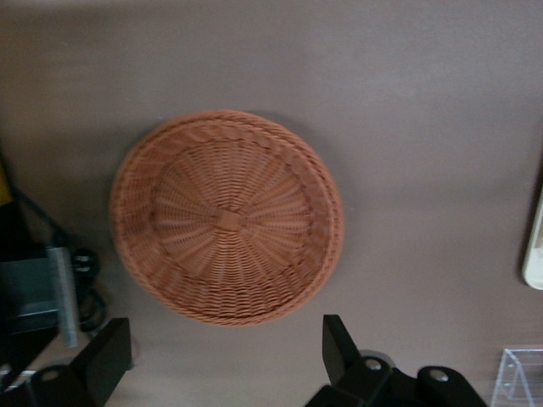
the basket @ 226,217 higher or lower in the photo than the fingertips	higher
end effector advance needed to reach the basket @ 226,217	29.4 cm
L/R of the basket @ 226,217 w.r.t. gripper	left
